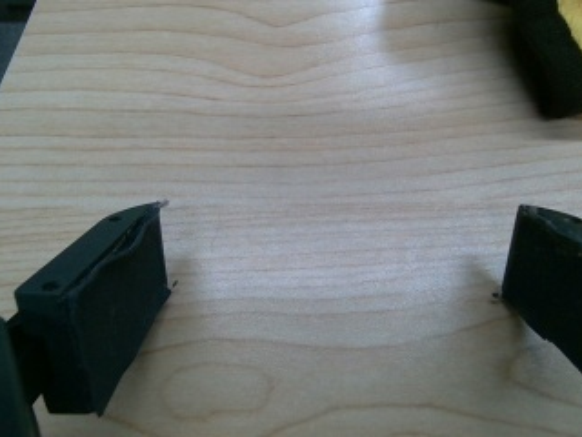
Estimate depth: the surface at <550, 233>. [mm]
The surface at <550, 233> has a depth from the camera of 73 millimeters.

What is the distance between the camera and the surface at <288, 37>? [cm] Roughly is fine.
The surface at <288, 37> sits 14 centimeters from the camera.

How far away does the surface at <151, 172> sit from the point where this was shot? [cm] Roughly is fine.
From where the picture was taken, the surface at <151, 172> is about 12 centimeters away.

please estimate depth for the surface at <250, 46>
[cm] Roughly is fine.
Seen from the camera, the surface at <250, 46> lies at a depth of 14 centimeters.

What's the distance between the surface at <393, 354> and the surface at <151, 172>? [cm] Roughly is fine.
The distance from the surface at <393, 354> to the surface at <151, 172> is 8 centimeters.

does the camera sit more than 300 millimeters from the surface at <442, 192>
no

